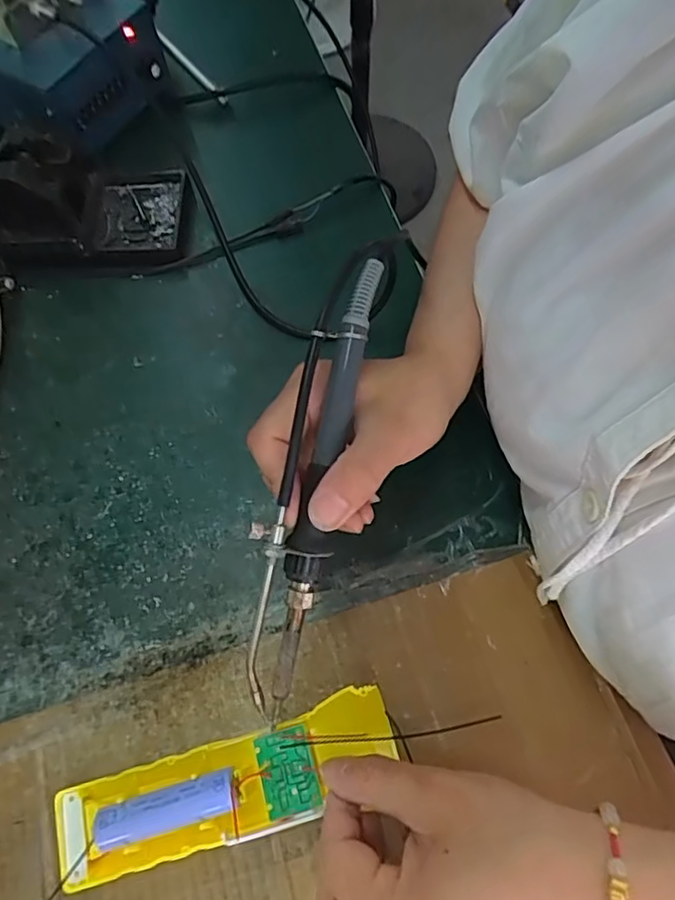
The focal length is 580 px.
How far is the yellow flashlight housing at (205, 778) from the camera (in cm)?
26.7
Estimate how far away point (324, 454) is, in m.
0.248
